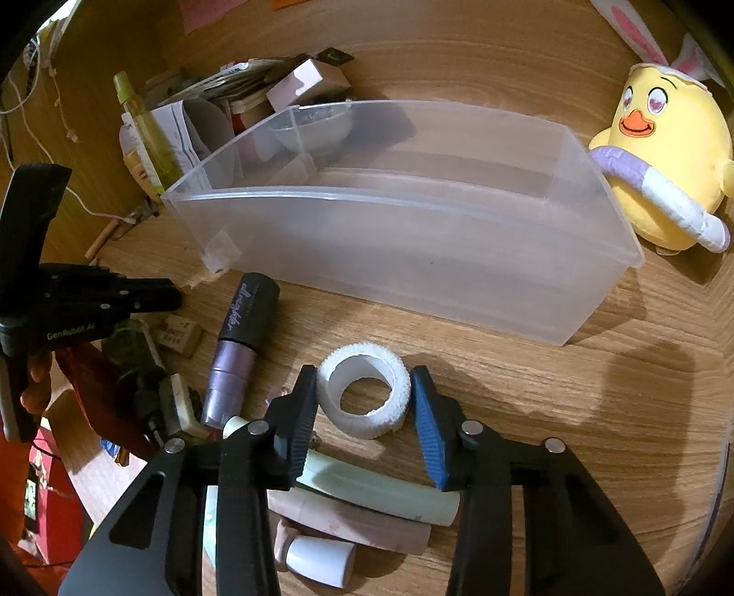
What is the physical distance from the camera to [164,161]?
0.873 ft

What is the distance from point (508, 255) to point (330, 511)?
0.120m

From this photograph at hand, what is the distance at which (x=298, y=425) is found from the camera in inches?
3.03

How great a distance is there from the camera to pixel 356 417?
10.3 centimetres

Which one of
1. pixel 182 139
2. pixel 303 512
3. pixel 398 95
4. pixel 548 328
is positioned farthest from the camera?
pixel 398 95

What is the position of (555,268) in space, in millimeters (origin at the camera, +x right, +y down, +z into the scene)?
(74, -14, 89)

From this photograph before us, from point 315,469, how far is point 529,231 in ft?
0.394

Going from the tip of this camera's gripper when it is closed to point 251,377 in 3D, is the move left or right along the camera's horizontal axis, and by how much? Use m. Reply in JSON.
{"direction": "left", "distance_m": 0.062}

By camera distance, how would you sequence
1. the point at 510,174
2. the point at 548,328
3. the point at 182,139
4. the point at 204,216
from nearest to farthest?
1. the point at 548,328
2. the point at 204,216
3. the point at 510,174
4. the point at 182,139

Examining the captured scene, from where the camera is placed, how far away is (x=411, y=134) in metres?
0.210

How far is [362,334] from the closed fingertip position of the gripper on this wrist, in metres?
0.031

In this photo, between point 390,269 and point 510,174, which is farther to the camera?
point 510,174

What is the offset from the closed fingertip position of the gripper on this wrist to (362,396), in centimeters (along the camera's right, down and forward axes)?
(-0.1, 0.8, 0.3)

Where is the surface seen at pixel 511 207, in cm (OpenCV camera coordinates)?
(12.4, -8.0, 20.1)

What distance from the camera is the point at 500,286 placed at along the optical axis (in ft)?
0.367

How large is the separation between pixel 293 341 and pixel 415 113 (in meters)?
0.199

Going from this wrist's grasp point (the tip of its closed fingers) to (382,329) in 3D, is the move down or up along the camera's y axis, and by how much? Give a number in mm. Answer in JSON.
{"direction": "up", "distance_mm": 23}

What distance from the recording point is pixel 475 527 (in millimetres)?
40

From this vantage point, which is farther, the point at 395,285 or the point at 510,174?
the point at 510,174

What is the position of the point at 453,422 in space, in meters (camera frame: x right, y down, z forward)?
(0.027, 0.035, 0.076)

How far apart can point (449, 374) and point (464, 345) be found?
0.71 inches

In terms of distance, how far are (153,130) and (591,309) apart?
0.443 metres

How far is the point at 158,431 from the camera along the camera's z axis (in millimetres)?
105

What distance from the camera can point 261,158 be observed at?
0.212 meters

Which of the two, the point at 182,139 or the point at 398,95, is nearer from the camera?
the point at 182,139

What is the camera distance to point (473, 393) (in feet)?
0.403

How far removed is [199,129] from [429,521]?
36.9cm
